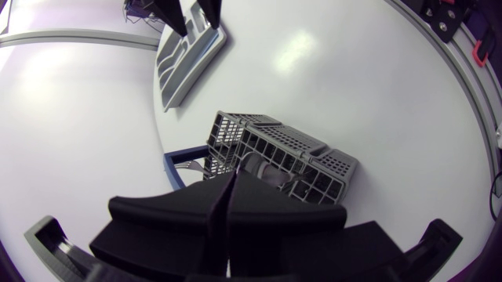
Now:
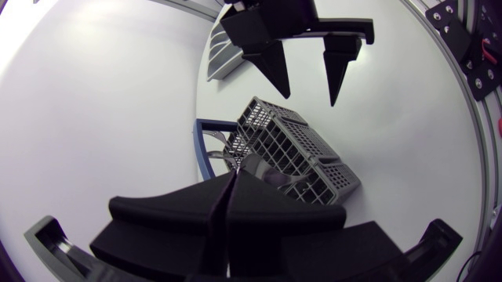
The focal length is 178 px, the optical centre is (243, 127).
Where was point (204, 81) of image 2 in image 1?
[161, 113]
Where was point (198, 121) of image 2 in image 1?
[166, 155]
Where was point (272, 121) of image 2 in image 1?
[246, 130]
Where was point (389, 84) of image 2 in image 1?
[353, 56]
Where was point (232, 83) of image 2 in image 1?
[190, 107]
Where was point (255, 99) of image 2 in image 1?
[220, 114]
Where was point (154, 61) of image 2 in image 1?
[107, 105]
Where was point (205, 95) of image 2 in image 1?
[166, 126]
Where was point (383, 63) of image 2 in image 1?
[341, 37]
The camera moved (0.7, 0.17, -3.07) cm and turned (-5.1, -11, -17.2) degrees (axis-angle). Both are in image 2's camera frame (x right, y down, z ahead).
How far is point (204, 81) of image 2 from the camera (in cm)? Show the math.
Match in image 1: (161, 113)
Lens distortion: too large to triangulate
Depth ≈ 83.3 cm
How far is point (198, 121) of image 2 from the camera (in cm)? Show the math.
Match in image 1: (166, 155)
Lens distortion: too large to triangulate
Depth ≈ 28.0 cm
